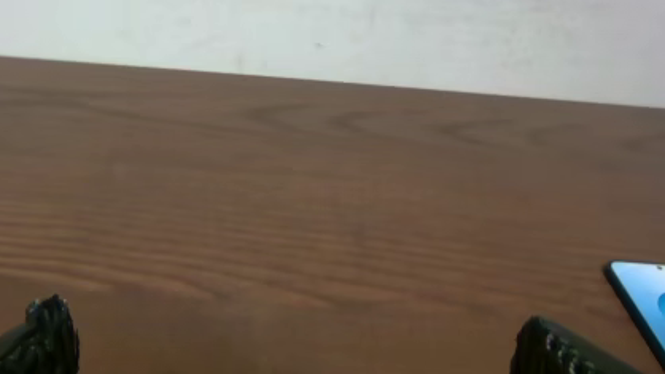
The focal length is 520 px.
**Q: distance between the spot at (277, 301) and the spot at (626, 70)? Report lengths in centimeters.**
around 52.4 cm

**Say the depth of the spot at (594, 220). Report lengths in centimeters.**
around 43.7 cm

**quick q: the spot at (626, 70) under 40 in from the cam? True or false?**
true

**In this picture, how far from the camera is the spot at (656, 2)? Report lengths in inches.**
around 22.8 in

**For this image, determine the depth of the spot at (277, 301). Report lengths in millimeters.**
around 323 mm

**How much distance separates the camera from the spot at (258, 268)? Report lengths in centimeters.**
around 34.6 cm

